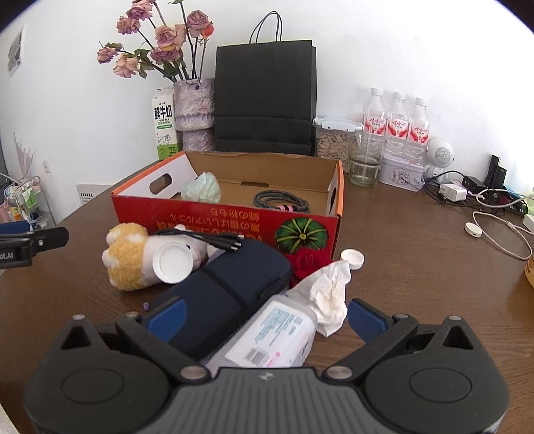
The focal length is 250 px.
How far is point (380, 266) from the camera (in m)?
0.30
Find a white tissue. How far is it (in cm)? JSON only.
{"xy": [329, 293], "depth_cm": 22.5}
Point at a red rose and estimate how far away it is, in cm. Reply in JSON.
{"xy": [308, 262], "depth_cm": 25.4}
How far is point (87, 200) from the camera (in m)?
1.10
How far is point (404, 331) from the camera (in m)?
0.07
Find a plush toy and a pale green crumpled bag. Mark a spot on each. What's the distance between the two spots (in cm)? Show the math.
Plush toy: at (129, 264), depth ≈ 23.1 cm
Pale green crumpled bag: at (202, 189), depth ≈ 38.0 cm
Difference across the image ≈ 11.5 cm
Depth difference = 38.0 - 23.1 = 14.9 cm
Distance = sqrt(difference across the image^2 + depth difference^2) = sqrt(11.5^2 + 14.9^2) = 18.8 cm
